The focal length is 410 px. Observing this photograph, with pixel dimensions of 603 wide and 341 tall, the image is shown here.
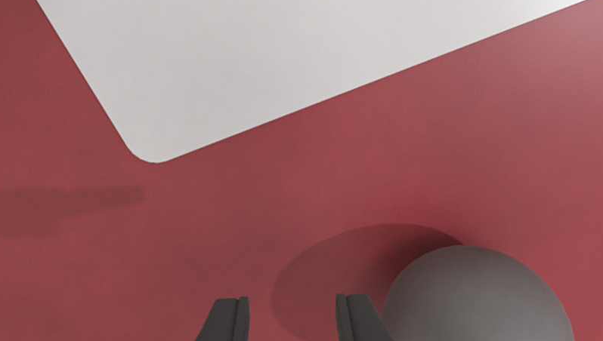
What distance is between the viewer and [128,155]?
0.155 m

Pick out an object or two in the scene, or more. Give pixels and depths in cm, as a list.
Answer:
- ball (474, 306): 13.0 cm

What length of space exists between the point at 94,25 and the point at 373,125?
0.101 metres

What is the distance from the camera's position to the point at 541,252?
18.3cm

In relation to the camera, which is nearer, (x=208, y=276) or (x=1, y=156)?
(x=1, y=156)

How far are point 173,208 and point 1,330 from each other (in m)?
0.107

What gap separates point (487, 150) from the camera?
0.527ft

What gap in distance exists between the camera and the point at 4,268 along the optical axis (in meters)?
0.174

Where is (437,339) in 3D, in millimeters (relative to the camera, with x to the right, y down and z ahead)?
(43, 54, 131)

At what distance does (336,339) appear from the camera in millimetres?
200

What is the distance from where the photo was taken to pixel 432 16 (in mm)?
137

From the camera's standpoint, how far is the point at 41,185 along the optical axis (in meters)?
0.159

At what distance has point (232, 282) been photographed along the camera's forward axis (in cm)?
18.3

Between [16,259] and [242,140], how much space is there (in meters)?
0.111

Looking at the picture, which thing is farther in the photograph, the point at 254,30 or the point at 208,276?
the point at 208,276

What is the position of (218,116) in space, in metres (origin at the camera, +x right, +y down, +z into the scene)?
(-0.030, -0.020, 0.149)

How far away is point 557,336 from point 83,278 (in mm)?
182
